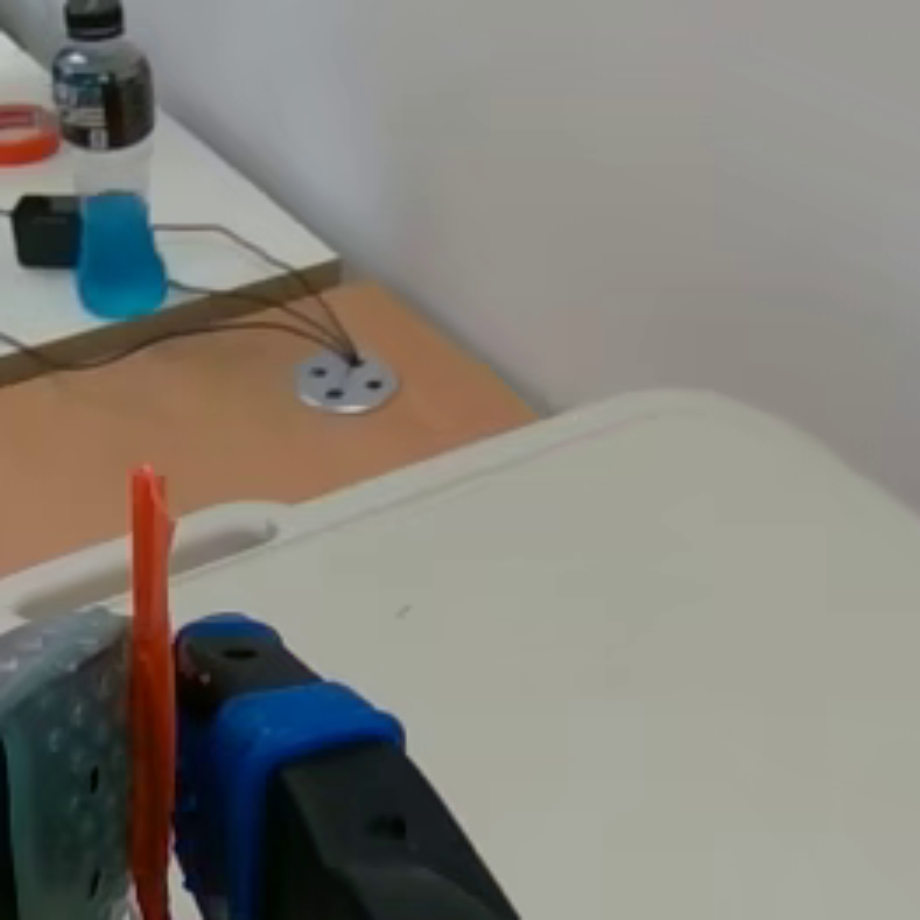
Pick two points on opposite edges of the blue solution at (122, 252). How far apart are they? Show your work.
Actual size ≈ 9.1 cm
Edges: (122, 194), (122, 320)
Size in the image = 320 - 194 = 126 px
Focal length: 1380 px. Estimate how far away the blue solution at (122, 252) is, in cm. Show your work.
Distance from the camera = focal length * actual size / size in the image = 1380 * 9.1 / 126 = 99.7 cm
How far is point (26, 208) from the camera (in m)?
1.068
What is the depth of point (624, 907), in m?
0.401
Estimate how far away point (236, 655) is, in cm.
11.9
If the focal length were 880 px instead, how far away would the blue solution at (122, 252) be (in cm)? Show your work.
Distance from the camera = focal length * actual size / size in the image = 880 * 9.1 / 126 = 63.6 cm
